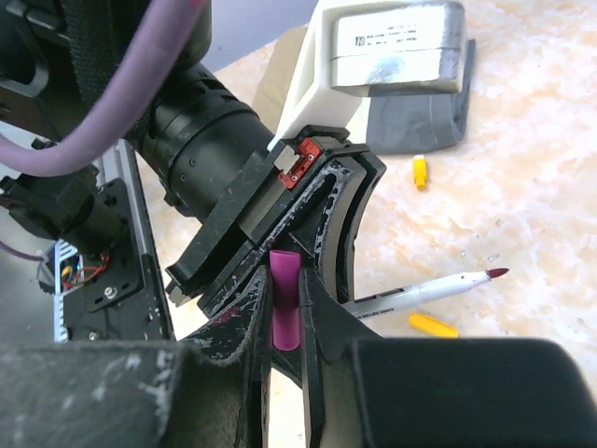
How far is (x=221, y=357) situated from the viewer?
66mm

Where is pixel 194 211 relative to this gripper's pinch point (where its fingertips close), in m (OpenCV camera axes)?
(-0.046, -0.028, 0.026)

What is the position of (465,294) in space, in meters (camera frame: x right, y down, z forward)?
(0.149, 0.060, 0.322)

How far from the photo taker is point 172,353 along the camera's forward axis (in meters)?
0.034

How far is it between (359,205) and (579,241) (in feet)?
0.871

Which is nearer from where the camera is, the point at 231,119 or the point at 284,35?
the point at 231,119

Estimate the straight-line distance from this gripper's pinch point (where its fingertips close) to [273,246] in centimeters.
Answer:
1.4

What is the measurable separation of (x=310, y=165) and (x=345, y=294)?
0.072 m

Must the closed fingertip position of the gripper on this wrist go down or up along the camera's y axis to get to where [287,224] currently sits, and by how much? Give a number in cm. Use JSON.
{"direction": "up", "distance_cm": 2.1}

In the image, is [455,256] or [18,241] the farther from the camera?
[18,241]

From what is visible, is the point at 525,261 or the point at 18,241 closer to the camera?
the point at 525,261

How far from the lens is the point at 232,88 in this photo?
583mm

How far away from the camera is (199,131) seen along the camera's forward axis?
0.161 m

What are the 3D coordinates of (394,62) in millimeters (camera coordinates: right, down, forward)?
(30, -52, 115)

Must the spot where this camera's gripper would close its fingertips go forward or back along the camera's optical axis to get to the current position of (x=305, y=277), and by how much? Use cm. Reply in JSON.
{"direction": "back", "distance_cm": 2.0}

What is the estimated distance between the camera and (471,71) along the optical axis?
45.4 centimetres

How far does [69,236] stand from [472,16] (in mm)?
603

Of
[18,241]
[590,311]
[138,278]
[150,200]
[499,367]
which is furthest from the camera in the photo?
[18,241]

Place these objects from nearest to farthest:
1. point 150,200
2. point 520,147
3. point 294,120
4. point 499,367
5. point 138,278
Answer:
point 499,367
point 294,120
point 520,147
point 138,278
point 150,200

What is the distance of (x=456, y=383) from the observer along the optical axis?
0.032 metres

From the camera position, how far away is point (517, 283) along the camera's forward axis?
12.40 inches

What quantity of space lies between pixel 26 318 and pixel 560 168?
24.61 inches

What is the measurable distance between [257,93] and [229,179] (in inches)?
14.95

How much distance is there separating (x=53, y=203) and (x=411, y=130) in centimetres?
38.1

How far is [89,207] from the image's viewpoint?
1.353 ft

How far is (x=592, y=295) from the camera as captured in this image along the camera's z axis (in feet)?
0.965

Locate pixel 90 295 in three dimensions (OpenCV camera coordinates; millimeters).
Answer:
(-244, 80, 424)
